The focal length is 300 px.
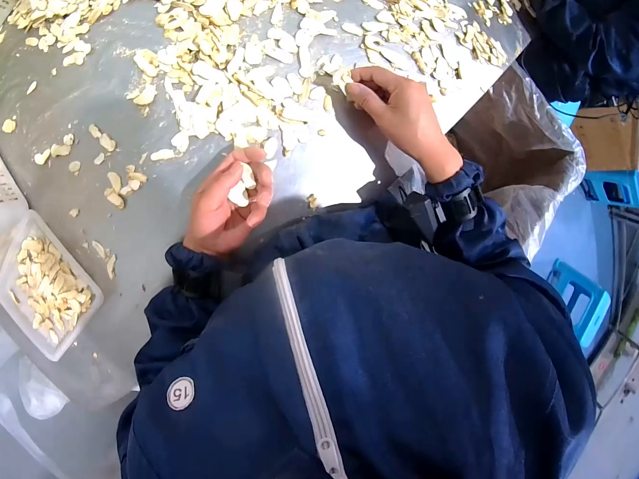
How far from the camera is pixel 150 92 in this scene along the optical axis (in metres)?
0.32

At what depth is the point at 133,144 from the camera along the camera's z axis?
1.103 ft

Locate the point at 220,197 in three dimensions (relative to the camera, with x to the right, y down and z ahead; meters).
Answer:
(-0.111, -0.048, 0.320)

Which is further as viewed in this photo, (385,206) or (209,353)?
(385,206)

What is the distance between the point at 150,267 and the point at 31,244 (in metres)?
0.24

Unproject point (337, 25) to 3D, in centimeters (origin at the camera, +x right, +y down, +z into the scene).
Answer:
(4.0, -29.3, 33.7)

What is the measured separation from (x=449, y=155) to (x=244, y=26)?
1.016 feet

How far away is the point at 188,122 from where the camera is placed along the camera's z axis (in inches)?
13.05

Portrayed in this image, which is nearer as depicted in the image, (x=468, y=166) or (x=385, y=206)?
(x=468, y=166)

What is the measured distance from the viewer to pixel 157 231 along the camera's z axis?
37.5 cm

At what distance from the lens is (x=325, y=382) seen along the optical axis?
17.3cm

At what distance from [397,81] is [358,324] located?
0.834ft

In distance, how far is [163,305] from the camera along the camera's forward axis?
34.0 centimetres

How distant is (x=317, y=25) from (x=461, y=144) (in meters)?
0.88

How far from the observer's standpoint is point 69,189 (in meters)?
0.33

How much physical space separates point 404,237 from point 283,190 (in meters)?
0.19

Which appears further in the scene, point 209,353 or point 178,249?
point 178,249

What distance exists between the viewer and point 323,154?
15.05 inches

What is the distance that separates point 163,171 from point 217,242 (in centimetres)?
12.8

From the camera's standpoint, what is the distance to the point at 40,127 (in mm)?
288

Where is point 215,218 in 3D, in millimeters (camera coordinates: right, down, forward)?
(-119, -23, 327)
